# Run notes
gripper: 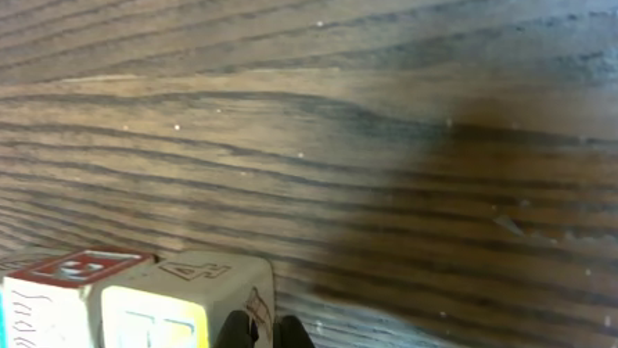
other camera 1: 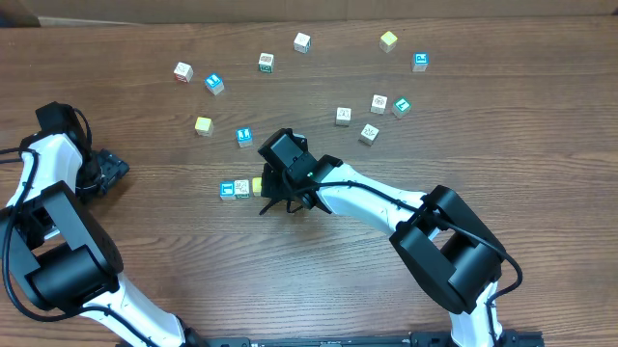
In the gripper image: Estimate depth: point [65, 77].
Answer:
Point [65, 77] sits about 13.7 cm away.
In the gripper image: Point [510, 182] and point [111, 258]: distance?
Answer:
About 10.7 cm, straight-line.
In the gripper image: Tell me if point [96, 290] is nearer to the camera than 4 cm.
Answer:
nope
